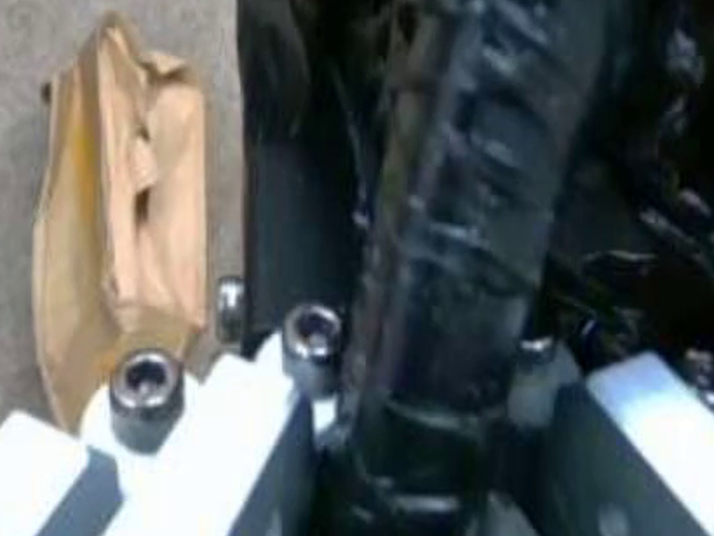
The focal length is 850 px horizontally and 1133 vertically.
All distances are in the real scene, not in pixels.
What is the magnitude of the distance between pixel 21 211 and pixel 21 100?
0.060m

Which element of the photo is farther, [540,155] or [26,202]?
[26,202]

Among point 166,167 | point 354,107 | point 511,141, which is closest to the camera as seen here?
point 511,141

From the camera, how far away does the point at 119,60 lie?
46.4 cm

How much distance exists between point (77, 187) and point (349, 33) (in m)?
0.375

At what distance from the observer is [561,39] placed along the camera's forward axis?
0.251 feet

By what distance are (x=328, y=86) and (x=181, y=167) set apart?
15.28 inches

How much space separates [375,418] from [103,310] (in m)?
0.363

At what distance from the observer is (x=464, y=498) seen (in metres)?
0.087

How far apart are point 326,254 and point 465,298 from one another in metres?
0.042

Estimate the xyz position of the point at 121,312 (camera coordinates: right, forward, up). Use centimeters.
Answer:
(-11.6, 41.3, -1.6)

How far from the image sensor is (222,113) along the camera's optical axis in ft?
1.776

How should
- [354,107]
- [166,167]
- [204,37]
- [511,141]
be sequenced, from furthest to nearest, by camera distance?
[204,37]
[166,167]
[354,107]
[511,141]

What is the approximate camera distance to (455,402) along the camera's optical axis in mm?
84

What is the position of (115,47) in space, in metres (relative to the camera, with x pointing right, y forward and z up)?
(-0.136, 0.463, 0.093)

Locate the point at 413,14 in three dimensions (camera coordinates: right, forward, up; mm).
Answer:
(5, 81, 18)

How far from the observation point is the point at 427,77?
78mm

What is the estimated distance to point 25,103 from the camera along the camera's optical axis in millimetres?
513

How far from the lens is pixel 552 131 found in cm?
7.9

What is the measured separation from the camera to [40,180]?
499 mm

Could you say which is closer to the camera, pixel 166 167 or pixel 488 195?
pixel 488 195

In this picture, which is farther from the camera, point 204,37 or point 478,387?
point 204,37

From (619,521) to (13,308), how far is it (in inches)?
17.31
